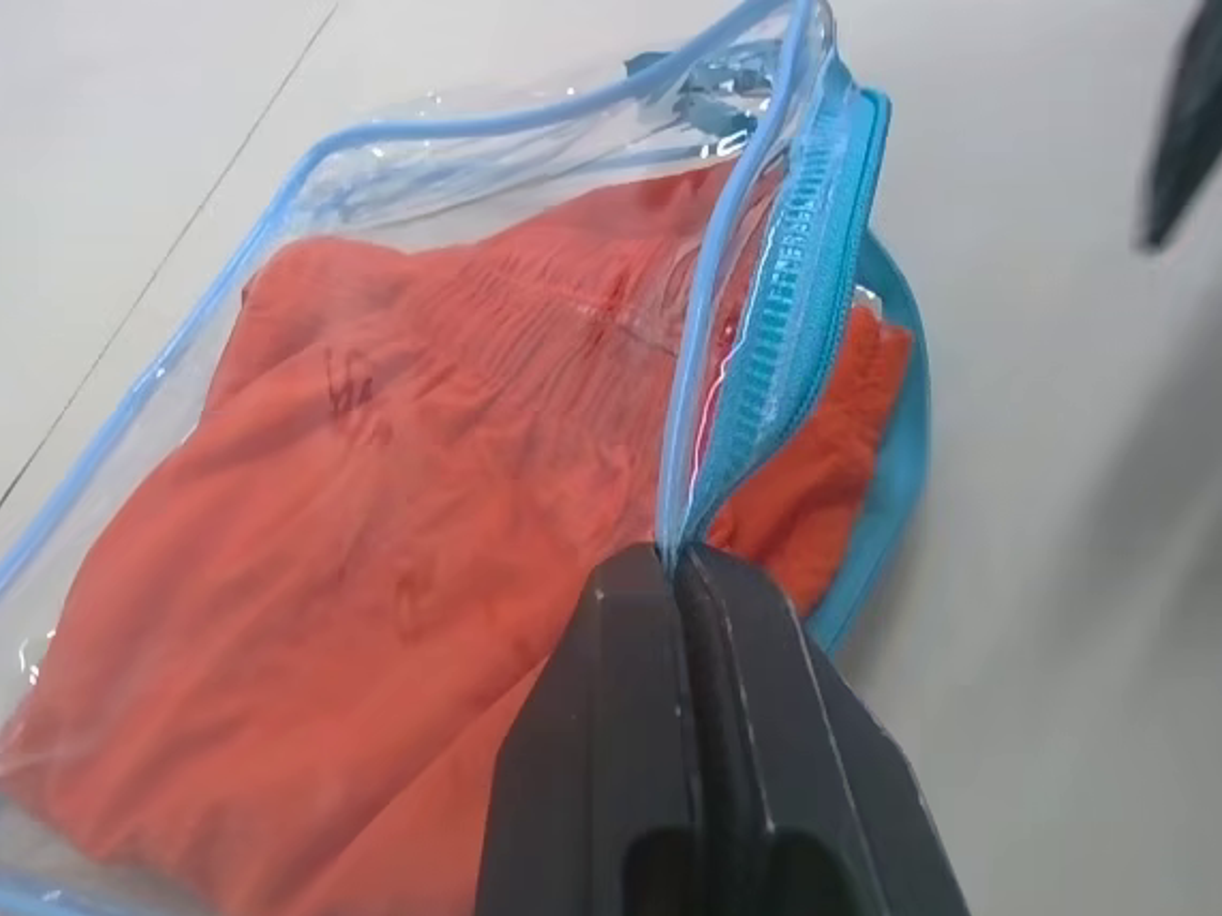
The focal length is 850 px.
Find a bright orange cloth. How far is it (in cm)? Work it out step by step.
Position in the image: (315, 619)
Endpoints: (210, 902), (498, 234)
Size in pixels = sqrt((498 - 210)^2 + (902 - 234)^2) = 727 px
Real size ≈ 16.0 cm
Depth = focal length * real size / size in pixels = 850 * 16.0 / 727 = 18.7 cm
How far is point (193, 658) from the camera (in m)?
0.18
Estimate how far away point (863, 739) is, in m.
0.06
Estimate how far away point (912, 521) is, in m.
0.18
